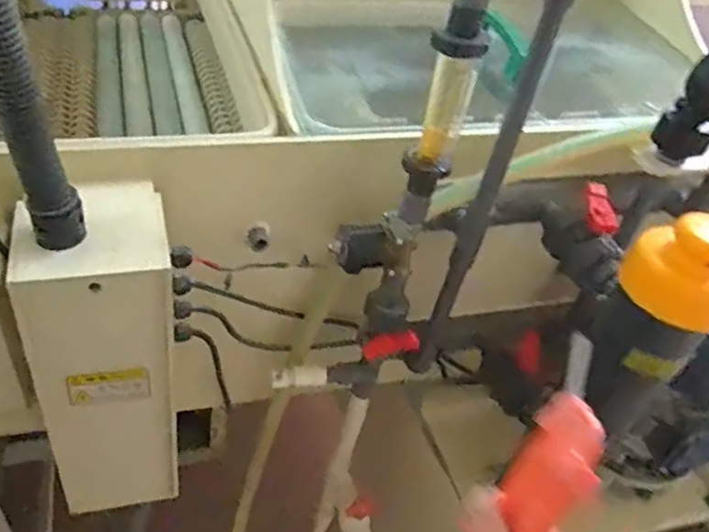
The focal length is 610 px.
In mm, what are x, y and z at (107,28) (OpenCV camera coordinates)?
(-510, -491, 1199)

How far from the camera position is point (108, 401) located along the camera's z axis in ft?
2.01

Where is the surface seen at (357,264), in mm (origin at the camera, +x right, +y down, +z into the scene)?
(2, -1, 667)

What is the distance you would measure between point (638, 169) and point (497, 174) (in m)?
0.20

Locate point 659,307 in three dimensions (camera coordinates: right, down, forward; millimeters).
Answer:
(281, 39, 600)

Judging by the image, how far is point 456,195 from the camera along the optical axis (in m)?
0.68

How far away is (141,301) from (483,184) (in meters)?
0.37

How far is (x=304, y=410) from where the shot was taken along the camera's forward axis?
4.819ft

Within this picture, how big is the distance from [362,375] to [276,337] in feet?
0.42

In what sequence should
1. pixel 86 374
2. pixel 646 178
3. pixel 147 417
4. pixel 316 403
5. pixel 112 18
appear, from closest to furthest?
pixel 86 374
pixel 147 417
pixel 646 178
pixel 112 18
pixel 316 403

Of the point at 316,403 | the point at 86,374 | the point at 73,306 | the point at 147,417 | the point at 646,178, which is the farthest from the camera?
the point at 316,403

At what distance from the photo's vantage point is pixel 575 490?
37.2 cm

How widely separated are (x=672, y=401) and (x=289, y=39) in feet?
2.27

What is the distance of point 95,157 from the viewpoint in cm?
55.4

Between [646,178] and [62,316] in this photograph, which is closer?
[62,316]

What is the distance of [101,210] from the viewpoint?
0.54m

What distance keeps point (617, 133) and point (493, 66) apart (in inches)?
7.00

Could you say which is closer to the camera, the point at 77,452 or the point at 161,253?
the point at 161,253

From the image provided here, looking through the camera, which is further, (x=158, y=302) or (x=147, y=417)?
(x=147, y=417)

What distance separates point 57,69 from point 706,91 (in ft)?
3.18

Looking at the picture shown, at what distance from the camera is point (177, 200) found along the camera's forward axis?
61.0 centimetres

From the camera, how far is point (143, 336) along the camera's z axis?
57.2 cm

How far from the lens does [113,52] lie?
1.12 metres
